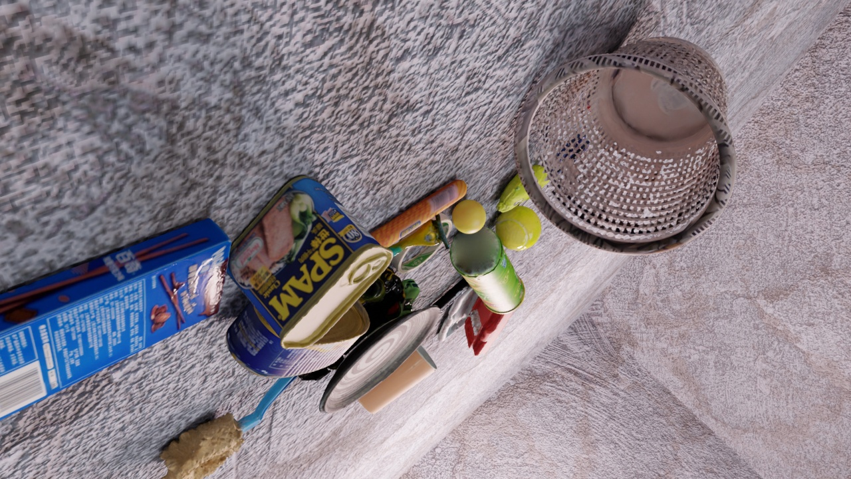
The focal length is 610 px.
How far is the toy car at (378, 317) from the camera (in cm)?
67.4
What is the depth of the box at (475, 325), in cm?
108.4
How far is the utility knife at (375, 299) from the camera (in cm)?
75.5
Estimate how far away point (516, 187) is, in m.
0.798
